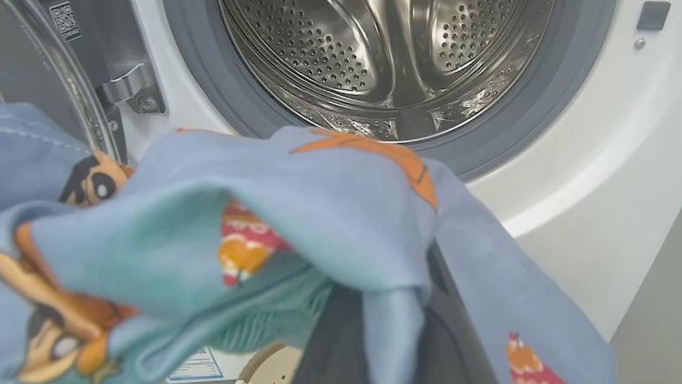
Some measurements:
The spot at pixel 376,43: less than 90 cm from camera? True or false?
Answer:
True
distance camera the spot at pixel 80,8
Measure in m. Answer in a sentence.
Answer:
Seen from the camera, the spot at pixel 80,8 lies at a depth of 0.268 m.
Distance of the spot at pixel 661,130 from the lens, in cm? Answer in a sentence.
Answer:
The z-distance from the camera to the spot at pixel 661,130 is 32.9 cm.
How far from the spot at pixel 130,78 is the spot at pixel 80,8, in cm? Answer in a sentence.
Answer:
The vector from the spot at pixel 80,8 to the spot at pixel 130,78 has a length of 5.9 cm.
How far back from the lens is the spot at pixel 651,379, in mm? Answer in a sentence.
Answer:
The range from the camera to the spot at pixel 651,379 is 521 mm.
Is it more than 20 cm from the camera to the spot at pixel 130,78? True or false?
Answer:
True
